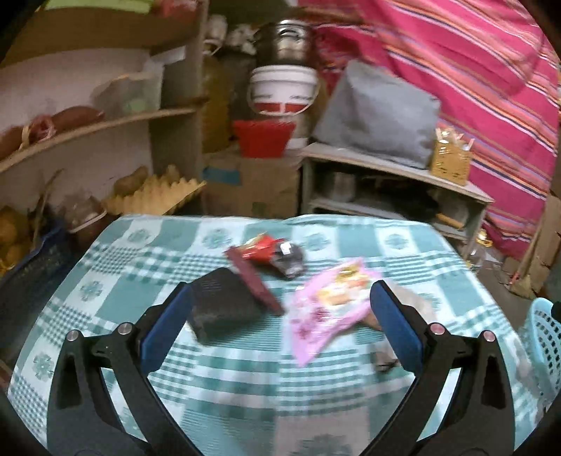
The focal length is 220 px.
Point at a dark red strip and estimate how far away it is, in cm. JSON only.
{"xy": [254, 279], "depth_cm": 20.6}
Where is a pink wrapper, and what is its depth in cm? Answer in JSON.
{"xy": [328, 309], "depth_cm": 19.3}
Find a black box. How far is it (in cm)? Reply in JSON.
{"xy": [223, 305], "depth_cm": 18.7}
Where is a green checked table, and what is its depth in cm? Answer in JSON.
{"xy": [245, 379], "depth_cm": 15.9}
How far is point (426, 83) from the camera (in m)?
0.684
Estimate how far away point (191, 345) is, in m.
0.184
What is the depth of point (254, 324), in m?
0.216
